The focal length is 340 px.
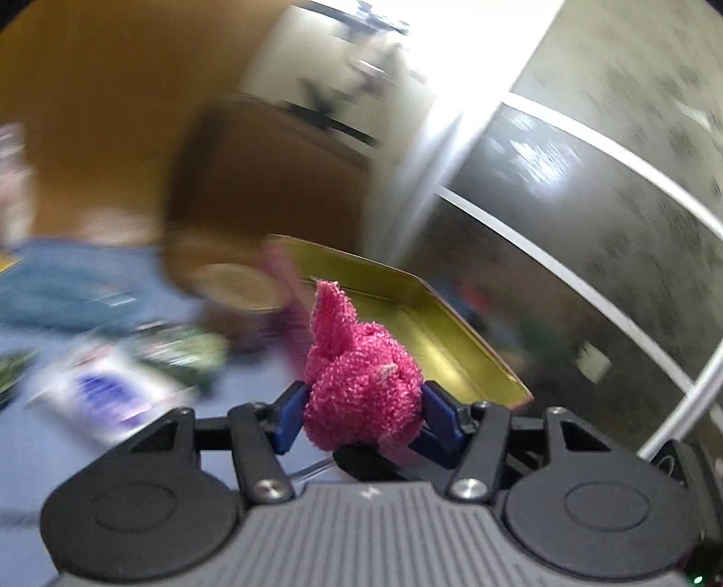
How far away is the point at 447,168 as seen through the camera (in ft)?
2.254

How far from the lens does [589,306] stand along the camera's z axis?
0.550 m

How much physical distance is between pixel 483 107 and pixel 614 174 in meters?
0.313

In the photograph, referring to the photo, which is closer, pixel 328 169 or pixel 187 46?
pixel 187 46

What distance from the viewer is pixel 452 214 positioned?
2.350ft

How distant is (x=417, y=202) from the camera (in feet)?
2.409

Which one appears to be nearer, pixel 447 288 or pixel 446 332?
pixel 446 332

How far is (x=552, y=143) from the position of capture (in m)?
0.561

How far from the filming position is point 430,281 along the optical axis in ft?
2.478

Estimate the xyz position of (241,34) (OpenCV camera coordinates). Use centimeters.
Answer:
(-16.6, -35.5, 30.5)

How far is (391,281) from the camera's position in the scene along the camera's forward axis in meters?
0.568

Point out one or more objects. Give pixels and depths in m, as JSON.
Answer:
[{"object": "fuzzy pink soft toy", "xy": [357, 384], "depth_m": 0.128}]

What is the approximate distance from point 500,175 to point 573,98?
0.818 ft

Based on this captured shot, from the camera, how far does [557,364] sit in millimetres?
578

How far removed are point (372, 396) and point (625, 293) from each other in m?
0.612

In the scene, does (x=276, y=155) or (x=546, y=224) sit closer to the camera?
(x=276, y=155)

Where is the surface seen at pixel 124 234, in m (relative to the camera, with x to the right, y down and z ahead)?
(-0.322, -0.097, 0.349)

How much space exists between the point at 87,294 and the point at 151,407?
15.6 centimetres
